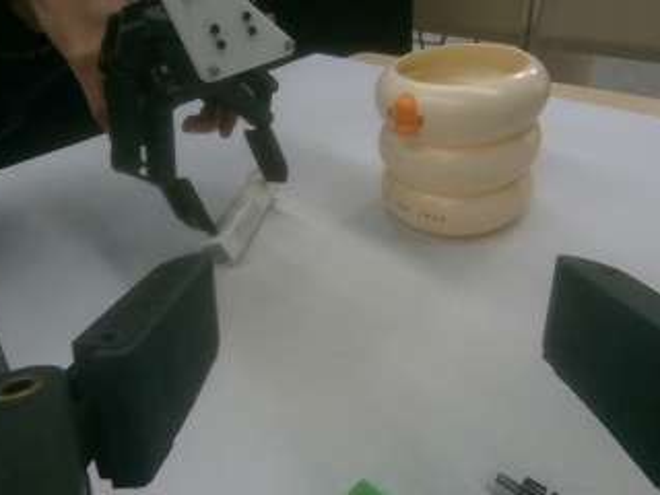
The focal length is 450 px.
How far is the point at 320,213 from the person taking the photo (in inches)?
13.22

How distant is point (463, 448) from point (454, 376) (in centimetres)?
3.6

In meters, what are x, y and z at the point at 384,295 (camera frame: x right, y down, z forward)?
(0.032, 0.028, 0.260)

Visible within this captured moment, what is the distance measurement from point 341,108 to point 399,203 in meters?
0.24

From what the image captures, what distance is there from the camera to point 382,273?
0.904 feet

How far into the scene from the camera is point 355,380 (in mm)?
218

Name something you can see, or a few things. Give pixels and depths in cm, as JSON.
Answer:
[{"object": "tube", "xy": [244, 219], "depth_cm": 31.3}]

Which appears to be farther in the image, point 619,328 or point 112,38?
point 112,38

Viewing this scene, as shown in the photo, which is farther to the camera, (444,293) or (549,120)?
(549,120)

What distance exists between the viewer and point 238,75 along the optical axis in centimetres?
28.7

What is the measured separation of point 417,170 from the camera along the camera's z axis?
266 mm

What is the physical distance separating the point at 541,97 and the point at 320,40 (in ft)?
3.05

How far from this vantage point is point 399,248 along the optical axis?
0.29 meters

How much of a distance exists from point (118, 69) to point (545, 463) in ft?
0.90

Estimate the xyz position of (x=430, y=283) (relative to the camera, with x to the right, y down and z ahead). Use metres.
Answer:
(0.059, 0.021, 0.264)

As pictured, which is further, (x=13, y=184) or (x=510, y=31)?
(x=510, y=31)

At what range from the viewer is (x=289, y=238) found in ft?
1.04

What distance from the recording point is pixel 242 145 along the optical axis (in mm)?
450
